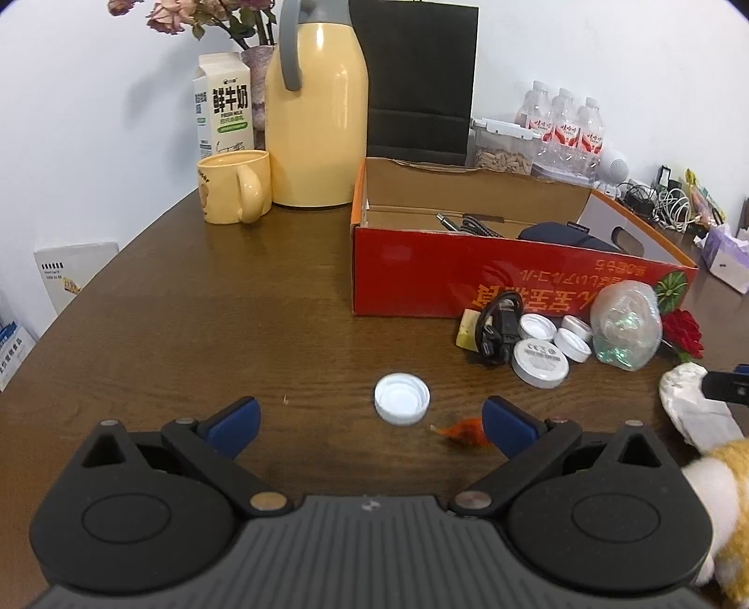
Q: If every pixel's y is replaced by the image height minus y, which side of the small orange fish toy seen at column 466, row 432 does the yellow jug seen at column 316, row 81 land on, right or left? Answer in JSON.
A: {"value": "left"}
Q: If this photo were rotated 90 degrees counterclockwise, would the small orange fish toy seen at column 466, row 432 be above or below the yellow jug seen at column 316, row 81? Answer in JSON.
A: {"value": "above"}
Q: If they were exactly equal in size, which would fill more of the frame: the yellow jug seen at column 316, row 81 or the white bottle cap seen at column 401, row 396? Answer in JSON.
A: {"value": "the white bottle cap"}
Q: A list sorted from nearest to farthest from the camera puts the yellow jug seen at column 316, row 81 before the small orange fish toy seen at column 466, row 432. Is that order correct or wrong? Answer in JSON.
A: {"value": "wrong"}
